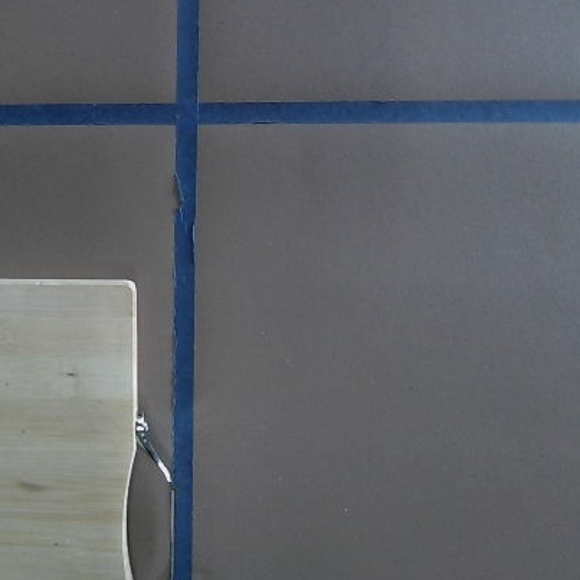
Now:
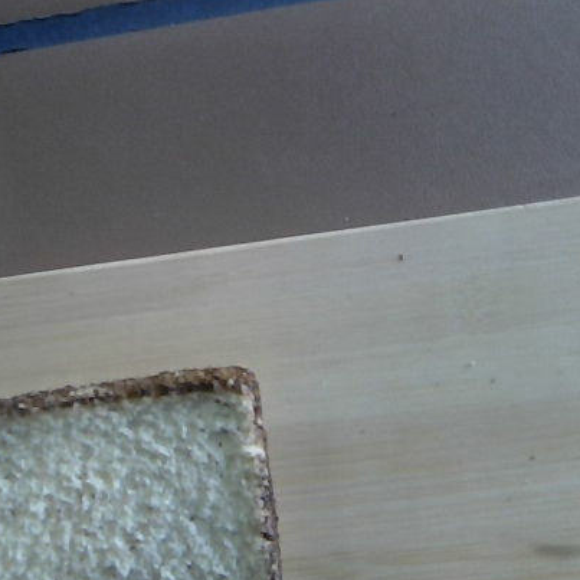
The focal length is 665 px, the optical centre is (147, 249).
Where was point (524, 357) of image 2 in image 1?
[28, 372]
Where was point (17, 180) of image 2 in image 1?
out of view
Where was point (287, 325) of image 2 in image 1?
out of view
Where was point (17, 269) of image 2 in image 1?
out of view
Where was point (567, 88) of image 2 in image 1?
[97, 209]
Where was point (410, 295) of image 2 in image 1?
out of view
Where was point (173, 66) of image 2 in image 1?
out of view
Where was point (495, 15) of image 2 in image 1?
[61, 154]
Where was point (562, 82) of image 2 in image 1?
[94, 205]
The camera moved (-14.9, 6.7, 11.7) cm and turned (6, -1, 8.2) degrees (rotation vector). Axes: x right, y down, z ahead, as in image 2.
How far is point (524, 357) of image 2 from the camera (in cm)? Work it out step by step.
In image 1: (28, 372)
Lens distortion: small
Without the rotation = (28, 372) rotated by (-6, 1, -8.2) degrees = (61, 461)
Disparity in x = 61 − 524 = -463 px
Pixels from centre = 61 − 147 = -86 px
Depth = (focal length × move right − pixels from centre × move ahead) / disparity = (665 × (-14.9) − (-86) × 11.7) / (-463) = (-9908.5 − (-1006.2)) / (-463) = -8902.3 / (-463) = 19.2 cm
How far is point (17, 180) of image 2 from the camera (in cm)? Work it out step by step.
In image 1: out of view, so can't triangulate
Depth by eye ≈ 21.9 cm
